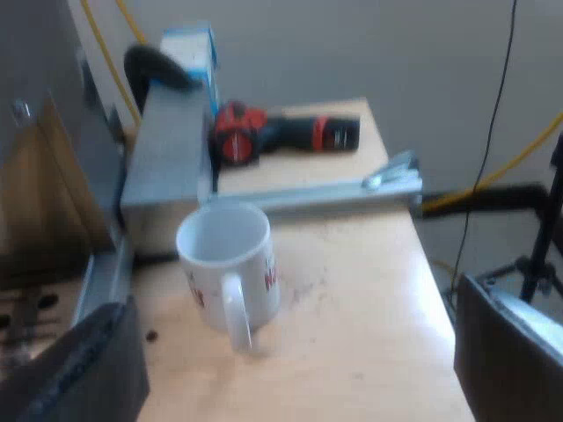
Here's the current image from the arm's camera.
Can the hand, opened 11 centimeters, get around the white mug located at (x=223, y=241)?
yes

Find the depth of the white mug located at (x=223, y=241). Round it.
51 centimeters

